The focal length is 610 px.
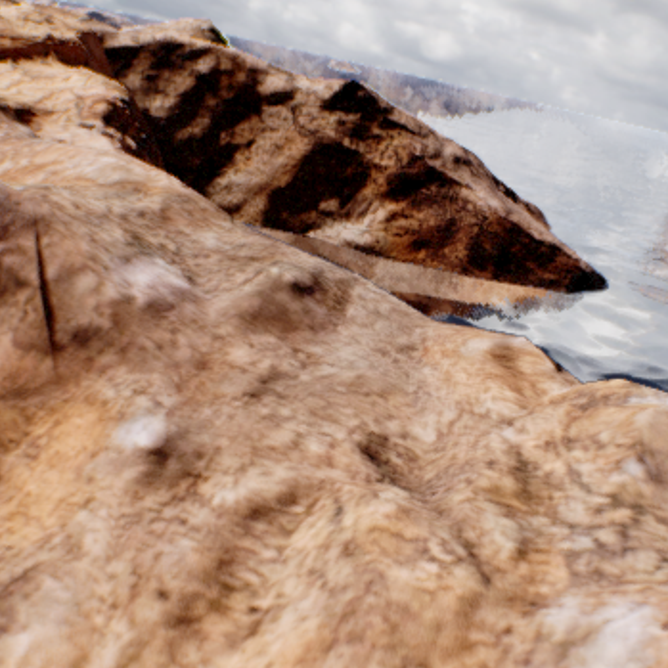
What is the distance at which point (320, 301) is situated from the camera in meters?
11.9

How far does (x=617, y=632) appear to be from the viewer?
560 cm

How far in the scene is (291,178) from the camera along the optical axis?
4117 cm

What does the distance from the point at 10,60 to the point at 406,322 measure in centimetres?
2917

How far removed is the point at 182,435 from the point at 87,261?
3520 millimetres

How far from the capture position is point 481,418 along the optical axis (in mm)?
9837

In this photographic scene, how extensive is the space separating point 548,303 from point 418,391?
29045 millimetres

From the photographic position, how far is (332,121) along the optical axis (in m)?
41.1

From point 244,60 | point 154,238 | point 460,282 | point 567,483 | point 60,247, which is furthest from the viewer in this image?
point 244,60

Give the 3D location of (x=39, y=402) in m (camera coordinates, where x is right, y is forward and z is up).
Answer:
(-4.34, 9.65, -1.05)

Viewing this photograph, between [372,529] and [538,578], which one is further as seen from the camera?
[372,529]

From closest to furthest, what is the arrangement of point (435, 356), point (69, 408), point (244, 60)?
point (69, 408) → point (435, 356) → point (244, 60)

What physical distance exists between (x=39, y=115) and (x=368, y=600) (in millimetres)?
28813

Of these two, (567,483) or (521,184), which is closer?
(567,483)

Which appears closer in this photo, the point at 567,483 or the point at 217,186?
the point at 567,483

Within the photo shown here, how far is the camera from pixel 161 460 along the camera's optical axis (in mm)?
8843

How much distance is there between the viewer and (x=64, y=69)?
3365cm

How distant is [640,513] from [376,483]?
3.62 metres

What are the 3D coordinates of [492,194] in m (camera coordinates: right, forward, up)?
(11.23, 42.38, 9.72)

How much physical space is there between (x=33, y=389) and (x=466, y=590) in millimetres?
7067

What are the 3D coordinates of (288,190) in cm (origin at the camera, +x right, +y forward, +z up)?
(-282, 4136, 935)

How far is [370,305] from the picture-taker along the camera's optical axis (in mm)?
12583

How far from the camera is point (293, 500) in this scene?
839 cm
